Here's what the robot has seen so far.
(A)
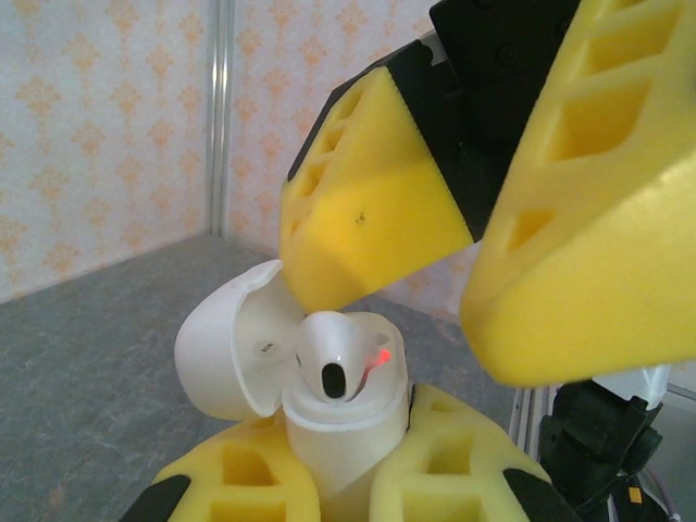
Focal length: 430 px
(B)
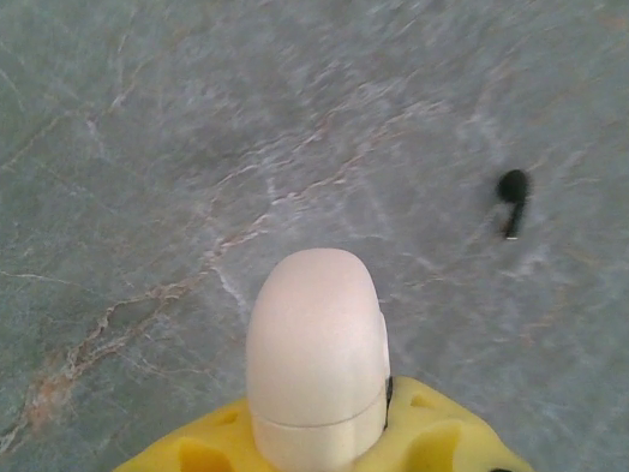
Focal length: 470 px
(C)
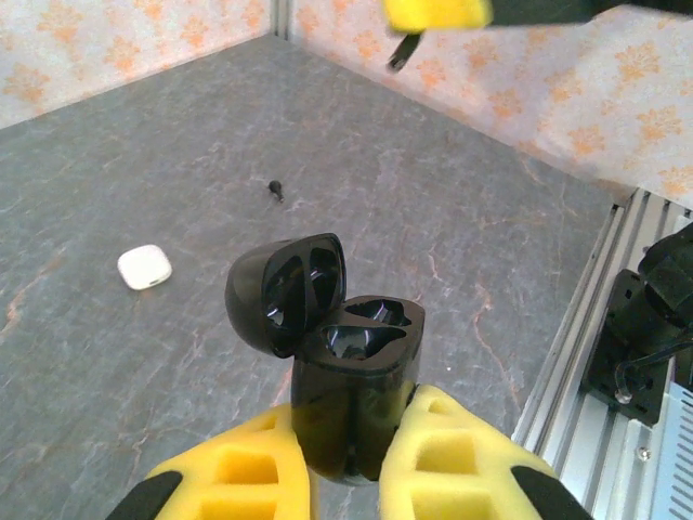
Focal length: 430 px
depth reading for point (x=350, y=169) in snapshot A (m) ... 0.10
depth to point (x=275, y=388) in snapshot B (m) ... 0.06
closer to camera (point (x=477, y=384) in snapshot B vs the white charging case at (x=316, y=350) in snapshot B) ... white charging case at (x=316, y=350) in snapshot B
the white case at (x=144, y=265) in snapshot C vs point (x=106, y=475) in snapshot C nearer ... point (x=106, y=475) in snapshot C
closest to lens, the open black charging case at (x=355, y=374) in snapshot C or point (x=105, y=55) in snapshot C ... open black charging case at (x=355, y=374) in snapshot C
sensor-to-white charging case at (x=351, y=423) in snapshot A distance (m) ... 0.06
